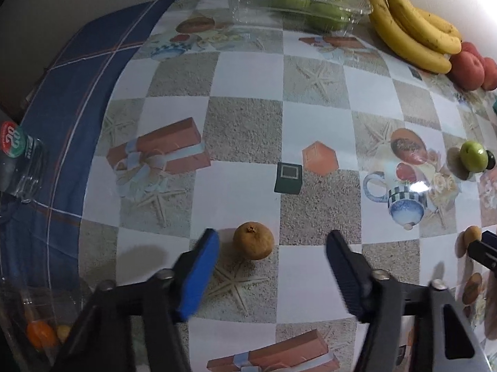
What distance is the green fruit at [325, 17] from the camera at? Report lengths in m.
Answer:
The camera is 0.206 m from the green fruit at [325, 17].
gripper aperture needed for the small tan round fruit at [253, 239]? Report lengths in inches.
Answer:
Just about 1.1 in.
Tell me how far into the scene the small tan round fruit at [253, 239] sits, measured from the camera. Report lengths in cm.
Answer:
13.0 cm.
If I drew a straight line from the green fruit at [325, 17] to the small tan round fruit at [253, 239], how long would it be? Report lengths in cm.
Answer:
~26.3 cm
